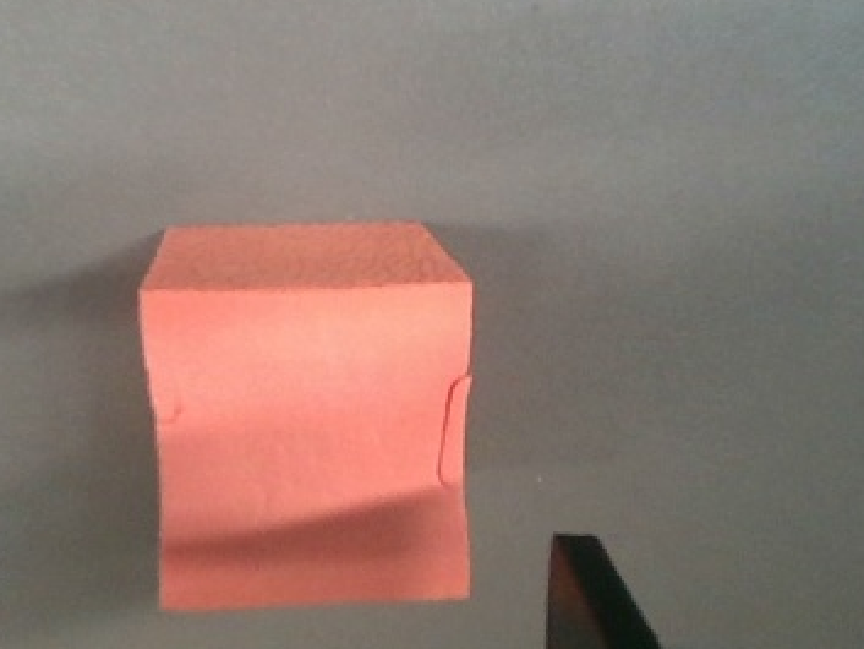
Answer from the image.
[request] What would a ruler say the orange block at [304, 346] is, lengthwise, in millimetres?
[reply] Along its longest axis, the orange block at [304, 346] measures 76 millimetres.
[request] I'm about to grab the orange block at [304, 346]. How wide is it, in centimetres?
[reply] Edge to edge, the orange block at [304, 346] spans 5 centimetres.
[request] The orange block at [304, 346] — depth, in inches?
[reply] Looking through the camera, the orange block at [304, 346] is about 7 inches away.
